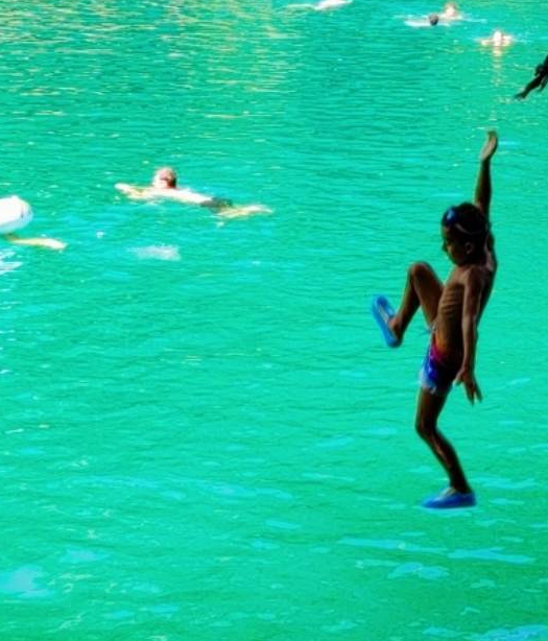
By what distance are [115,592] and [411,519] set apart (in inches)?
104

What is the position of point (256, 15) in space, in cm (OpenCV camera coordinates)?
(-47, -804, 4267)

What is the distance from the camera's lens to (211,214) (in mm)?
23328

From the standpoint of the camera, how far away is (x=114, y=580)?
12807 mm

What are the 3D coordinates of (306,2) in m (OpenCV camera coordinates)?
(0.89, -8.76, 44.61)

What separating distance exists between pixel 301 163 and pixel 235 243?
197 inches

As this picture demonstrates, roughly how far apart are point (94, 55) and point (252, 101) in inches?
258

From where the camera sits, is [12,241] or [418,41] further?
[418,41]

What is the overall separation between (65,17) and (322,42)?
7143 mm

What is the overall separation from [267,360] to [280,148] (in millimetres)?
10858

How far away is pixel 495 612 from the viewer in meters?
12.1

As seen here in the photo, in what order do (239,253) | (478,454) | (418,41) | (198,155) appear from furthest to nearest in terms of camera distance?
(418,41) > (198,155) > (239,253) > (478,454)

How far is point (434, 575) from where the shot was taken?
41.8 feet

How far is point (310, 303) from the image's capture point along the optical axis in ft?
63.4

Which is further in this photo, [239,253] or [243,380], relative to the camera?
[239,253]

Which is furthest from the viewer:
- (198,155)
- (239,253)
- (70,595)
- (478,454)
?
(198,155)

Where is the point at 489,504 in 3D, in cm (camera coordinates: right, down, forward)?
(184, 158, 1399)

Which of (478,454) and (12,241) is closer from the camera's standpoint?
(478,454)

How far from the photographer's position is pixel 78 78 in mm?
34310

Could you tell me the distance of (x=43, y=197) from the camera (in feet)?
80.0

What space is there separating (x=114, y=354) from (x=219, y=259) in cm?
386

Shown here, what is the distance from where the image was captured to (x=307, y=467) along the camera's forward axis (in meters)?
14.8

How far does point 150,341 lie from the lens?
1810 cm
